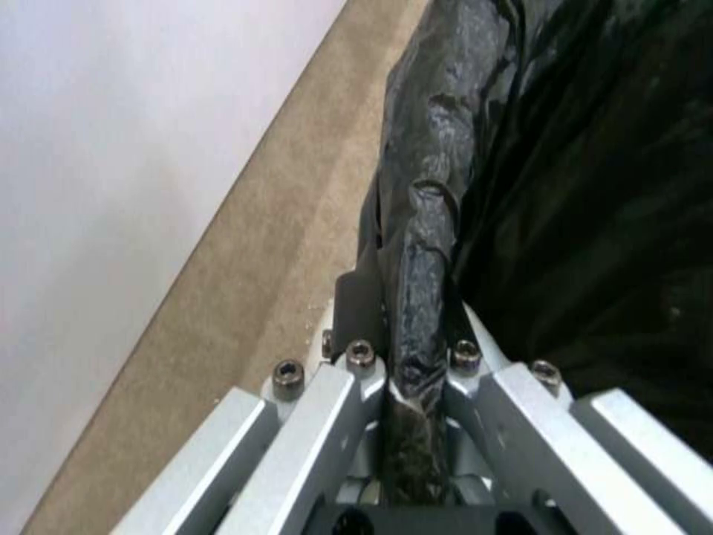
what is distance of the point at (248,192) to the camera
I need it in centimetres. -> 61.2 centimetres
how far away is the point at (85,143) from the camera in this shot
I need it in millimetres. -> 300 millimetres
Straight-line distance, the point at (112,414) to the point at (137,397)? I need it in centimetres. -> 3.0 centimetres
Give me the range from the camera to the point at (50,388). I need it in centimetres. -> 36.3 centimetres
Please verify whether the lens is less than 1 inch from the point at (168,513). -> No
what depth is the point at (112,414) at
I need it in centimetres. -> 44.4 centimetres
